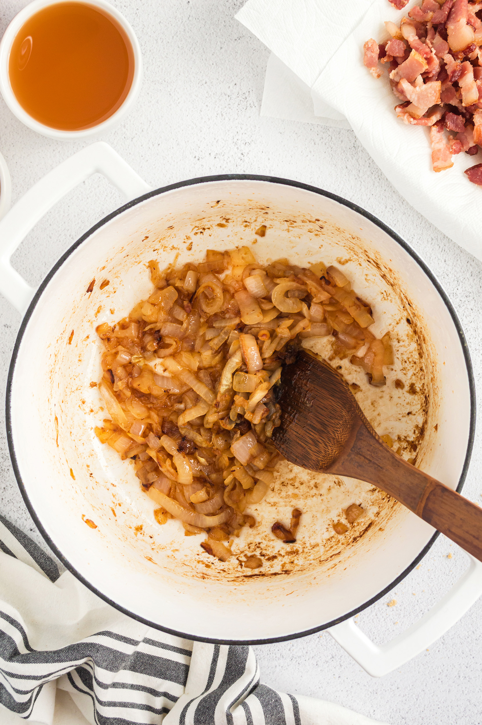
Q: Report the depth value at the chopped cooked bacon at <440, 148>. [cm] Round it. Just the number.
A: 40
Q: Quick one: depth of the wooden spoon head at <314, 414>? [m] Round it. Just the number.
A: 0.38
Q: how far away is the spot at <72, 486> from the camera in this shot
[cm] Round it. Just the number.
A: 39
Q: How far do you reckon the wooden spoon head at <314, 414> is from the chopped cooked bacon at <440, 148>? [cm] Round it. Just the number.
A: 17
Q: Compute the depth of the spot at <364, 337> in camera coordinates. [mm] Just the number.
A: 408
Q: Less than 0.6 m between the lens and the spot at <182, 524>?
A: yes
